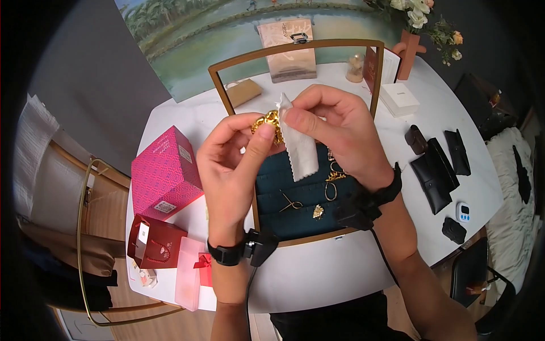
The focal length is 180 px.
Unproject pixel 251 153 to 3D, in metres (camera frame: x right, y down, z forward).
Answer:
(-0.026, -0.020, 0.151)

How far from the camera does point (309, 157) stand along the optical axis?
18.9cm

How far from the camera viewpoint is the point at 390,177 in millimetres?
169

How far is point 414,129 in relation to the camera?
0.39m

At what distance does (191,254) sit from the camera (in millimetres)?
387

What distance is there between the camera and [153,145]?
446mm

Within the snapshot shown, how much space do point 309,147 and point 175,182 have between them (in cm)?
34.4

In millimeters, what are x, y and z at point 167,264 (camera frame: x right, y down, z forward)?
(-307, 238, 354)

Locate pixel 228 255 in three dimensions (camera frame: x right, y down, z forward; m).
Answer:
(-0.069, 0.105, 0.207)

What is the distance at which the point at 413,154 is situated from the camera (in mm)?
408

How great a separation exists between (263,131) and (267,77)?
582 mm

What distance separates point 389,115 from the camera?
472 millimetres

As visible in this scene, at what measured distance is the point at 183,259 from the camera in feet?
1.25

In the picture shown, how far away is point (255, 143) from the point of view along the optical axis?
15.3 cm
